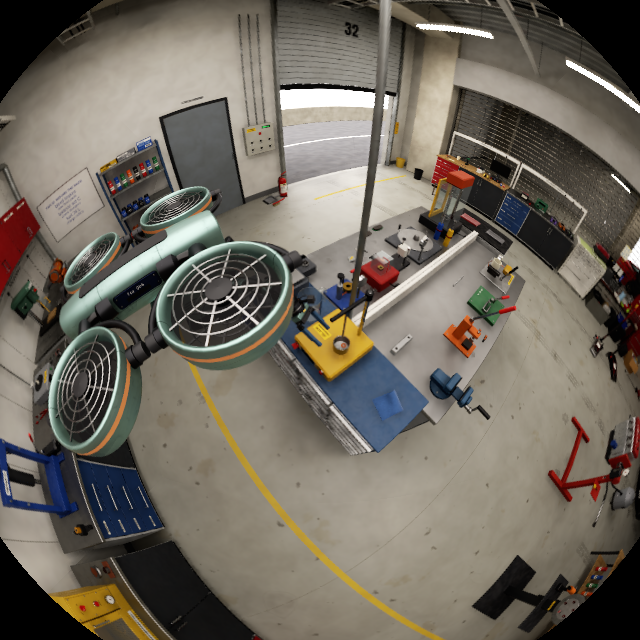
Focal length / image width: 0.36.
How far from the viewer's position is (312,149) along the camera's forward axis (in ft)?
20.59

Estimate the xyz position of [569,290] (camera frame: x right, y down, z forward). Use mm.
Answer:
(5288, -625, 2858)

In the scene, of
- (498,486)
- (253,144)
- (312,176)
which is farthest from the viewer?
(312,176)

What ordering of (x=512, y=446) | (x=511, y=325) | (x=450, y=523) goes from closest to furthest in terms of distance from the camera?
1. (x=450, y=523)
2. (x=512, y=446)
3. (x=511, y=325)

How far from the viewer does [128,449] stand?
57.09 inches

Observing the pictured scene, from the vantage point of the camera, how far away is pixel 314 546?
1216mm

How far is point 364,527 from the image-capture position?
130.8 centimetres

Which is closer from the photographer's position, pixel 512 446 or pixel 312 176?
pixel 512 446

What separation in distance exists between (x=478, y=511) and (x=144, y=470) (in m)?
3.14

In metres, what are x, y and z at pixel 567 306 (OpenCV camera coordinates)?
(4.684, -0.255, 2.606)

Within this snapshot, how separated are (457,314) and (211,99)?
4.26 m

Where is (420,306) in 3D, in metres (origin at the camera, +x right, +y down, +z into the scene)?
(0.657, -0.088, 1.427)

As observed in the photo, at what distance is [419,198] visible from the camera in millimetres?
4204

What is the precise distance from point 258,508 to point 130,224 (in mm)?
4245

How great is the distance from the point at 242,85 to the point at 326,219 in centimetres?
281.0

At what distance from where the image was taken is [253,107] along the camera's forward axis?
2610 mm

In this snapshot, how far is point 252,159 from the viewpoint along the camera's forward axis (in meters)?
3.38

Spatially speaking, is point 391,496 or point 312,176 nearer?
point 391,496

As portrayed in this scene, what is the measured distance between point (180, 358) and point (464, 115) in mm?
11611

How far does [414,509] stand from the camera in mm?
1364

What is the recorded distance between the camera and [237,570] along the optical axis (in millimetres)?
1022

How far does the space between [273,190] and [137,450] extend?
4777mm

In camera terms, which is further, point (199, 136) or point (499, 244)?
point (199, 136)
